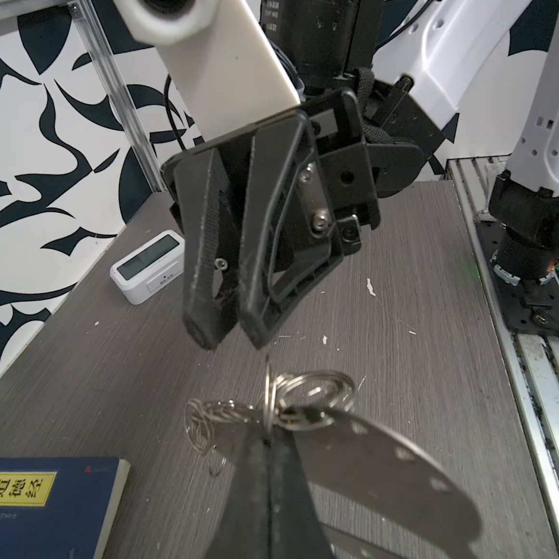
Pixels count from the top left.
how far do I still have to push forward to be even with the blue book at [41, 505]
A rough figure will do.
Approx. 14 centimeters
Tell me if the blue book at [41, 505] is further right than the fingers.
No
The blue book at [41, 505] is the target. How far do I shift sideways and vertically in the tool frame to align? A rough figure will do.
24 centimeters to the left, 29 centimeters down
